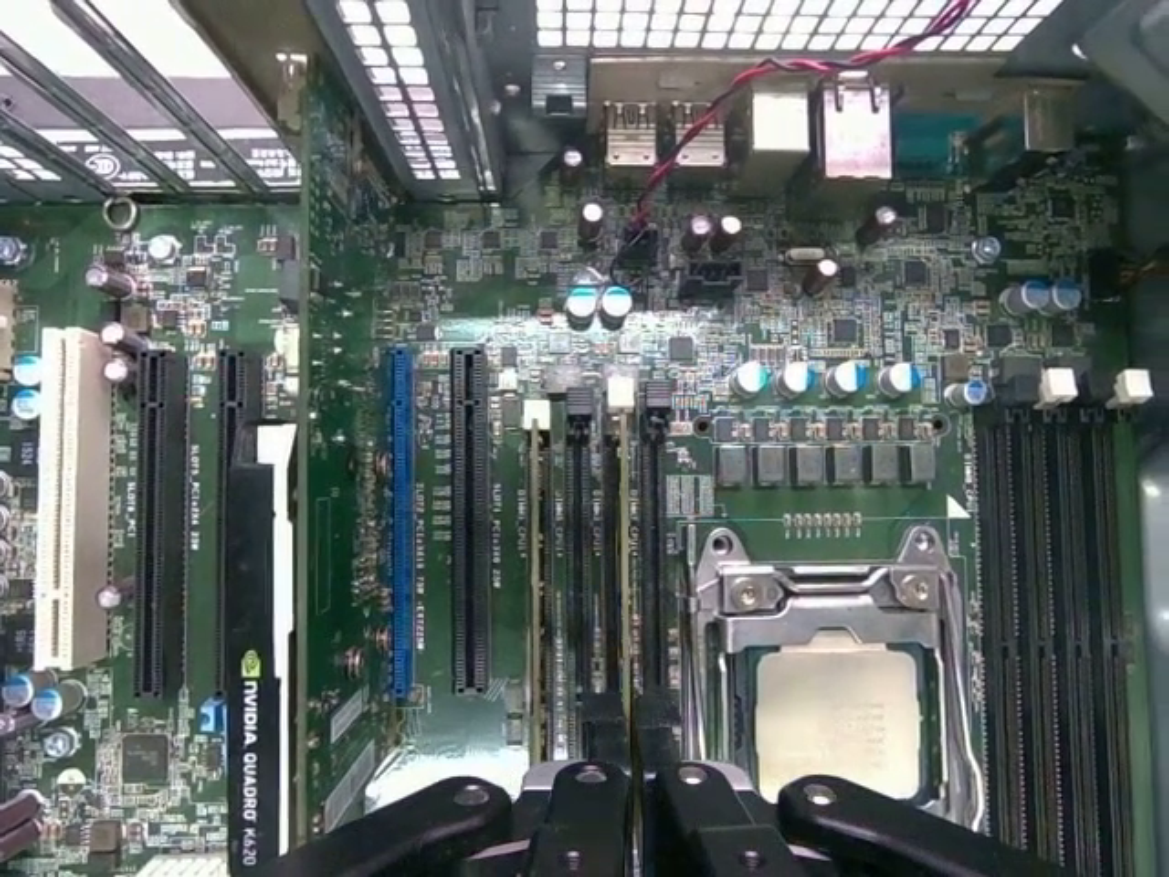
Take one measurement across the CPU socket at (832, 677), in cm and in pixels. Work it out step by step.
True span ≈ 7.9 cm
Opposite edges: (683, 679), (968, 676)
Span in the image = √((968 − 683)² + (679 − 676)²) = 285 px
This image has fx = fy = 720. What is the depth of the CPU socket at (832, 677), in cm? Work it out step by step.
Depth = focal length × true span / span in the image = 720 × 7.9 / 285 = 20.0 cm
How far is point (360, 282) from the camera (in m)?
0.156
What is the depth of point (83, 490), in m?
0.180
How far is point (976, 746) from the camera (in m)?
0.194
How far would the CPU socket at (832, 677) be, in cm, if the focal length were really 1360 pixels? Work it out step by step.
Depth = focal length × true span / span in the image = 1360 × 7.9 / 285 = 37.7 cm
